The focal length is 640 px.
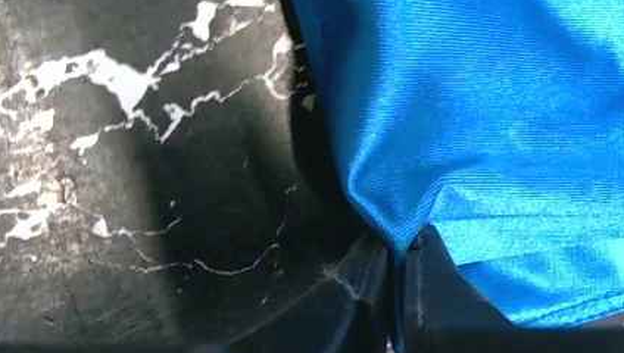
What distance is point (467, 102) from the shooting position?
143 mm

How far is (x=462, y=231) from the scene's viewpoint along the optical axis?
5.94 inches

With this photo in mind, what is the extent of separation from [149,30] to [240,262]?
0.054 m

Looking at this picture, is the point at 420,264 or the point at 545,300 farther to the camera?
the point at 545,300

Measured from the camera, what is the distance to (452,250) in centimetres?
15.2

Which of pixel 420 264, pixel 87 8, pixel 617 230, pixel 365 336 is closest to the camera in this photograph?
pixel 365 336

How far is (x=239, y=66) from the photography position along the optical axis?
0.462 ft

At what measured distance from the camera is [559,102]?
148 millimetres

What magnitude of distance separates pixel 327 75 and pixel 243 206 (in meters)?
0.035

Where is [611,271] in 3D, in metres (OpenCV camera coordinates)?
(0.082, 0.026, 0.165)

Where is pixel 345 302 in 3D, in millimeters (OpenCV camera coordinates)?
(5, 18, 95)

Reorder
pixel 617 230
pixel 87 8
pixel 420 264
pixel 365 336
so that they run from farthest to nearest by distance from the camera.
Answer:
1. pixel 617 230
2. pixel 87 8
3. pixel 420 264
4. pixel 365 336

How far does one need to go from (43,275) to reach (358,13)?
3.34 inches

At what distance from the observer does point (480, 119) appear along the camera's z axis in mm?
145

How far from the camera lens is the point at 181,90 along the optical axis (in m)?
0.140

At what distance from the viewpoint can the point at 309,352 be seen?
7.6cm

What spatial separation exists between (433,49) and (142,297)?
8.4 cm

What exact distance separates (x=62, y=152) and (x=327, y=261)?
0.061 meters

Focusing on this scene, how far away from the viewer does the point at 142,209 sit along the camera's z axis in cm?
14.4

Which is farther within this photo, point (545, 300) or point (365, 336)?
point (545, 300)

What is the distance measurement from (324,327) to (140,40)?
78 millimetres

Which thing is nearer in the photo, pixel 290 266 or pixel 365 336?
pixel 365 336

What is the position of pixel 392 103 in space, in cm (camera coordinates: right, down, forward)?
(1.8, -1.6, 13.9)
